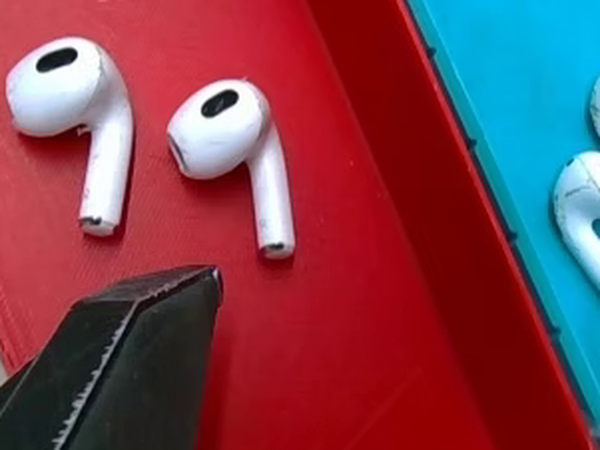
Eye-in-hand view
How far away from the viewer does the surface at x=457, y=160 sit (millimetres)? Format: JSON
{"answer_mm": 119}

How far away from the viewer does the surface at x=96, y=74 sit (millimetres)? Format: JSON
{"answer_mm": 124}

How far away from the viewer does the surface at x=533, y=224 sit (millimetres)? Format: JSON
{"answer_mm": 150}

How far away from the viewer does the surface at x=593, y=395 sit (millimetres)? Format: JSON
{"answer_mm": 113}

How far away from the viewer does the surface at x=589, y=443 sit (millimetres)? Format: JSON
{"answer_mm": 110}

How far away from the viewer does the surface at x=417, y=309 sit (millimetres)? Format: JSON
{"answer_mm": 139}

